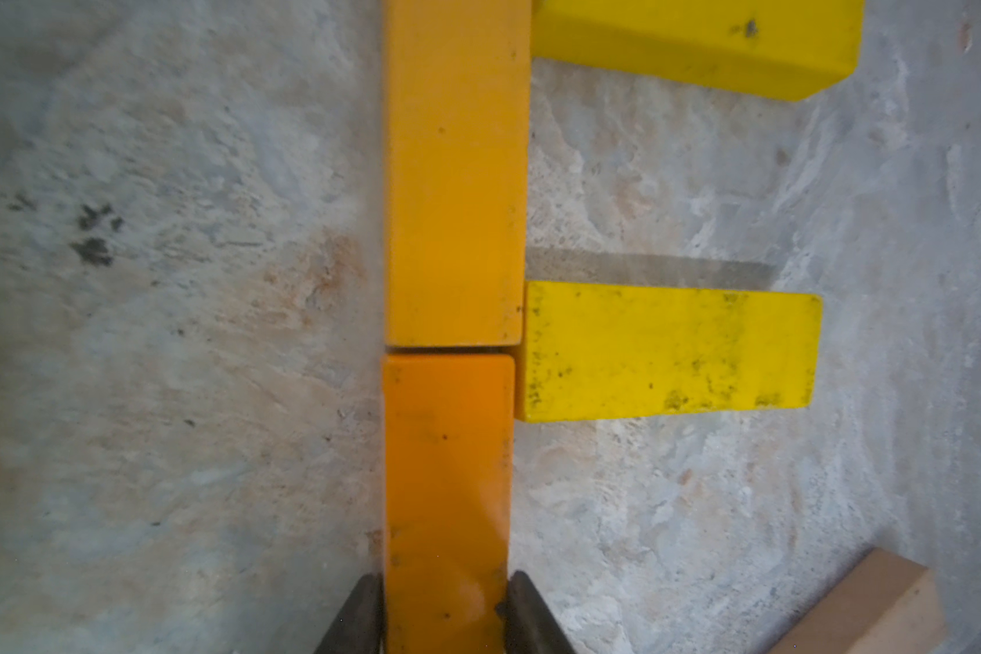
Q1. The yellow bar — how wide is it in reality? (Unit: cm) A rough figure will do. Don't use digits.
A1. Three centimetres

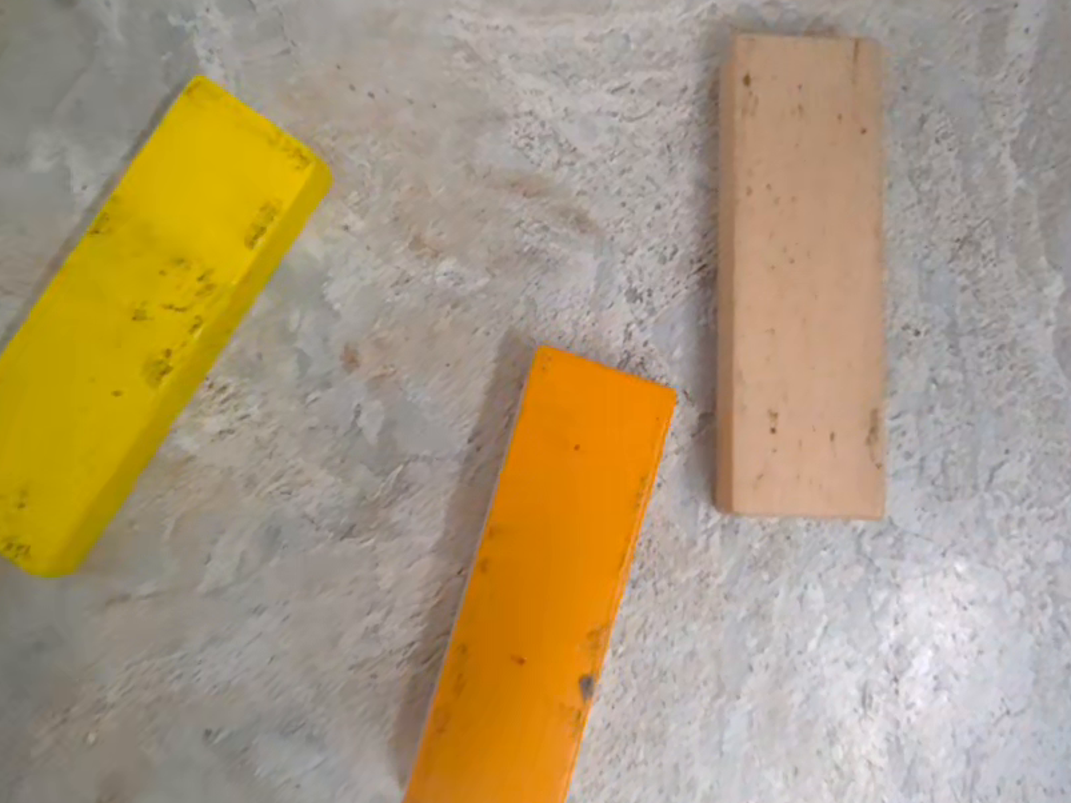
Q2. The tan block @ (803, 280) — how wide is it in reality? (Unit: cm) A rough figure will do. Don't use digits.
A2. Three centimetres

